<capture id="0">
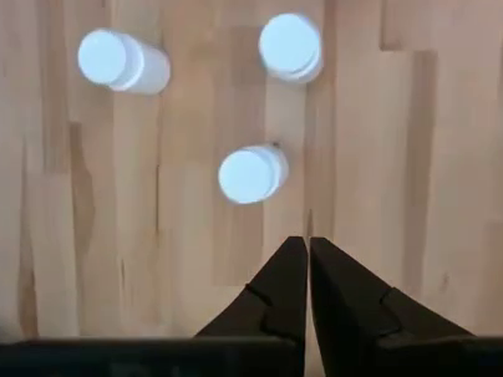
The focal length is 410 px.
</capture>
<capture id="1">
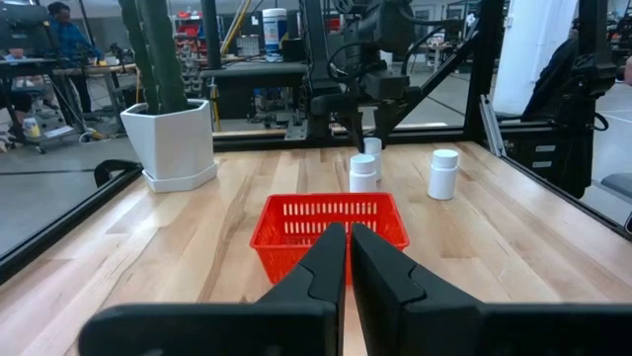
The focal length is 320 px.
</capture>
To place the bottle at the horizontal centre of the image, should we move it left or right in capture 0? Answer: right
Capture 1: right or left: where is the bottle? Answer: right
